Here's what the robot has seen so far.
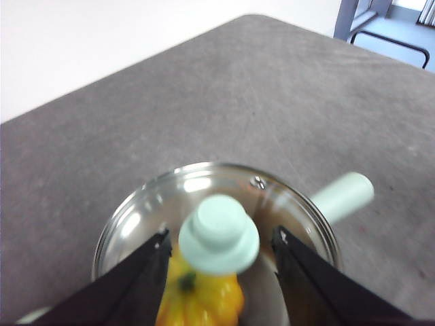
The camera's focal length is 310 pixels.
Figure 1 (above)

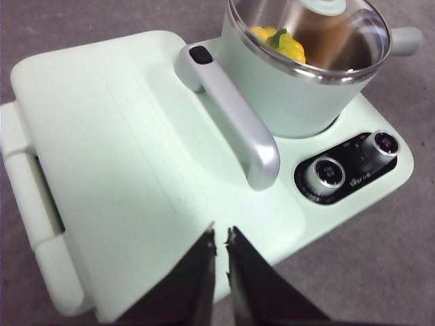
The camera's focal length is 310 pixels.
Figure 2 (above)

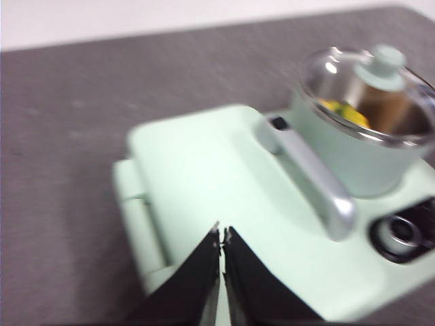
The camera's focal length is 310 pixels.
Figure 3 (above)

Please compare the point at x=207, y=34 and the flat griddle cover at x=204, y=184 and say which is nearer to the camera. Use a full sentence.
For the point at x=207, y=34 versus the flat griddle cover at x=204, y=184, closer to the camera is the flat griddle cover at x=204, y=184.
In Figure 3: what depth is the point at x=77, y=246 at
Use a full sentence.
The point at x=77, y=246 is at a depth of 337 millimetres.
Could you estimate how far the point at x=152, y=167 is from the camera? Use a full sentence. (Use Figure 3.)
The range from the camera to the point at x=152, y=167 is 309 millimetres.
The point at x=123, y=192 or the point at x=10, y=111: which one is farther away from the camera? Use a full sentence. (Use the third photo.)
Depth comparison of the point at x=123, y=192 and the point at x=10, y=111: the farther is the point at x=10, y=111.
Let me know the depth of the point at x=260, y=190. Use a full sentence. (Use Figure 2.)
The distance from the camera to the point at x=260, y=190 is 247 millimetres.
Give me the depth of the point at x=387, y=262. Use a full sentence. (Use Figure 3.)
Seen from the camera, the point at x=387, y=262 lies at a depth of 301 millimetres.
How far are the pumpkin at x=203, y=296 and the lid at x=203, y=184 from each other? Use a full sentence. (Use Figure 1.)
In the real scene, the pumpkin at x=203, y=296 and the lid at x=203, y=184 are separated by 84 millimetres, point to point.
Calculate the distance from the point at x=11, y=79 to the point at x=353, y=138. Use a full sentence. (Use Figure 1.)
Measured point to point, the point at x=11, y=79 and the point at x=353, y=138 are 555 millimetres apart.
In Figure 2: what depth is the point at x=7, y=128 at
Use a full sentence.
The depth of the point at x=7, y=128 is 243 millimetres.
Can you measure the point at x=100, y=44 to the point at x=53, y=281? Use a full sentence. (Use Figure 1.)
A straight line from the point at x=100, y=44 to the point at x=53, y=281 would be 431 millimetres long.
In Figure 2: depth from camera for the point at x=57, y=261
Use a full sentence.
The depth of the point at x=57, y=261 is 205 millimetres.
